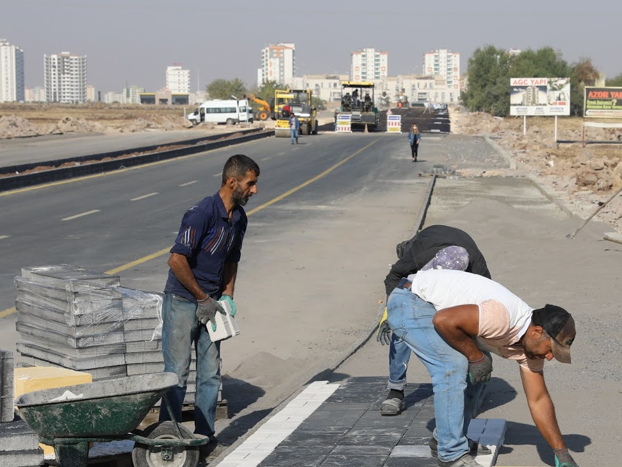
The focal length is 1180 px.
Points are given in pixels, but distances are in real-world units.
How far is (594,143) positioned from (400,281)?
62.0m

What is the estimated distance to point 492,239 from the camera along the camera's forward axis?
22.5m

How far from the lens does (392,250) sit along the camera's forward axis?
2141 centimetres

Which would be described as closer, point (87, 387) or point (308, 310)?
point (87, 387)

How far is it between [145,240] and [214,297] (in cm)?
1470

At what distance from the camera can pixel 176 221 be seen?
26366mm

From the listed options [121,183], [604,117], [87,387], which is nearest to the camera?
[87,387]

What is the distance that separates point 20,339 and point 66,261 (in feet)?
34.8

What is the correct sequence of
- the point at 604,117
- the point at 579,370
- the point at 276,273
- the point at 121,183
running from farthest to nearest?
the point at 604,117
the point at 121,183
the point at 276,273
the point at 579,370

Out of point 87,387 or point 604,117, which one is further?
point 604,117

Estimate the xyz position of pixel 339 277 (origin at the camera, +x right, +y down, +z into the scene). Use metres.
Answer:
(0.44, 0.68, 18.32)

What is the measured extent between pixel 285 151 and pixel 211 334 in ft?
160

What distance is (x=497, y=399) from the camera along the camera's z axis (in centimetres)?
977

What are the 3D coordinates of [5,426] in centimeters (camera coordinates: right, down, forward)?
(-161, 102, 632)

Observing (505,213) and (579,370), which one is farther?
(505,213)

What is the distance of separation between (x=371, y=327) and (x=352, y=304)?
1730 millimetres

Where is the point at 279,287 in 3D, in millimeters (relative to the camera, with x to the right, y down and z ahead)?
(-452, 792, 17227)

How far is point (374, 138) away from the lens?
7158 centimetres

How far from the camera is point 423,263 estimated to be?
8168mm

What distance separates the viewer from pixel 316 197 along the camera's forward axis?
32849mm

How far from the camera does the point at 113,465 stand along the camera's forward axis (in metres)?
8.18

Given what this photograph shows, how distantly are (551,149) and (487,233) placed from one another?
3464cm

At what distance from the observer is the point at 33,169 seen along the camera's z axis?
133ft
